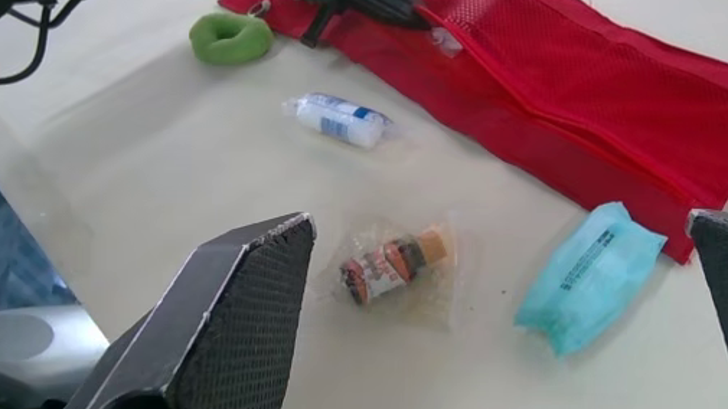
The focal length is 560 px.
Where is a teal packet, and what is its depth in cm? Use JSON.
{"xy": [594, 272], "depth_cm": 30.6}
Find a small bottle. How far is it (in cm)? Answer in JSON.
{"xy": [387, 268], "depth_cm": 33.7}
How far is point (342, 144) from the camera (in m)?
0.417
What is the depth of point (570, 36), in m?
0.454
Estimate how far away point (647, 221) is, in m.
0.343
